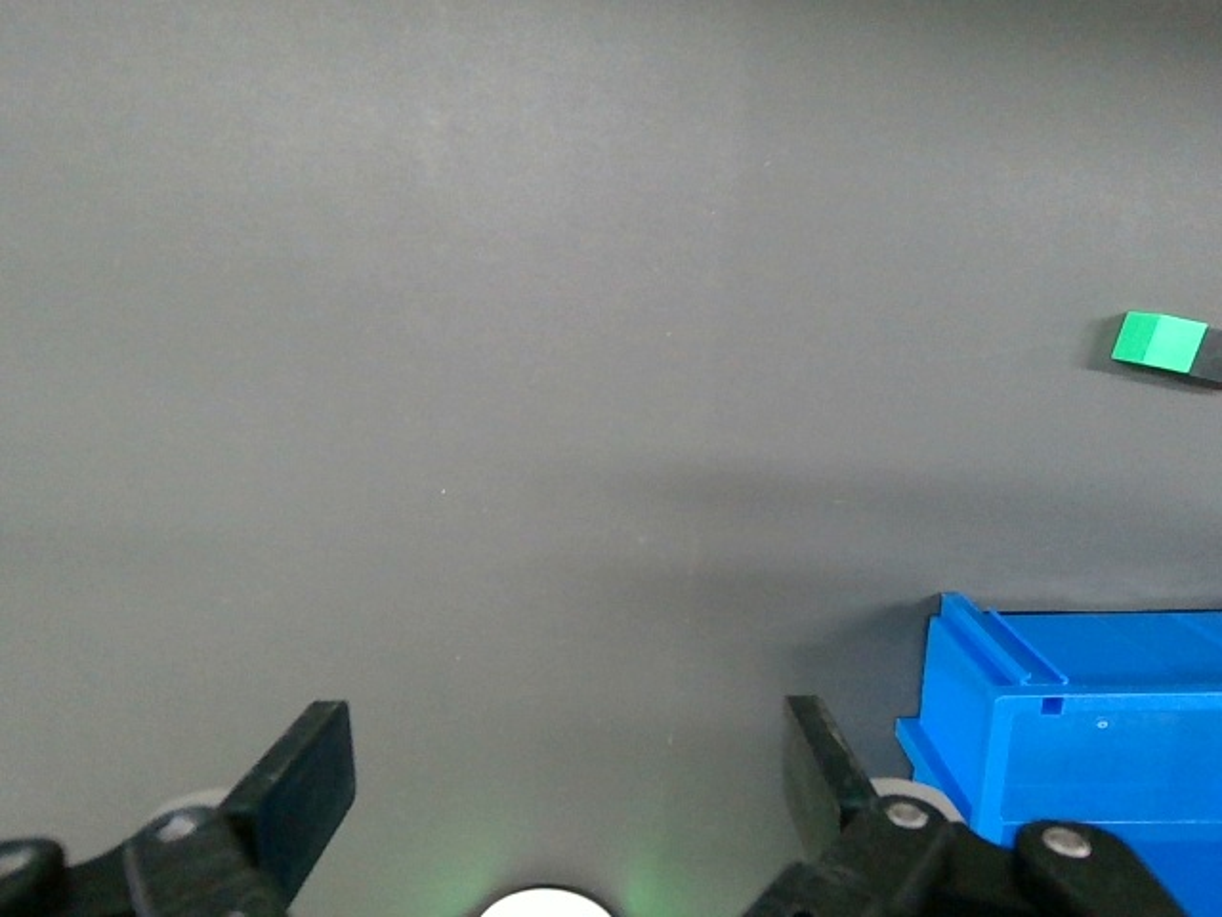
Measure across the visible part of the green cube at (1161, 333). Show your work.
Real size ≈ 3.7 cm
Endpoints: (1154, 367), (1165, 315)
Size in pixels = √((1165 - 1154)² + (367 - 315)²) = 53 px
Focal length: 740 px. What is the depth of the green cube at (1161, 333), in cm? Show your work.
Depth = focal length × real size / size in pixels = 740 × 3.7 / 53 = 51.7 cm
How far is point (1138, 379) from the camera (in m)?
0.551
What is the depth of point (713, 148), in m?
0.514
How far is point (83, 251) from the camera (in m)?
0.537
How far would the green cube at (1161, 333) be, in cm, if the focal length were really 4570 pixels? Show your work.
Depth = focal length × real size / size in pixels = 4570 × 3.7 / 53 = 319.0 cm
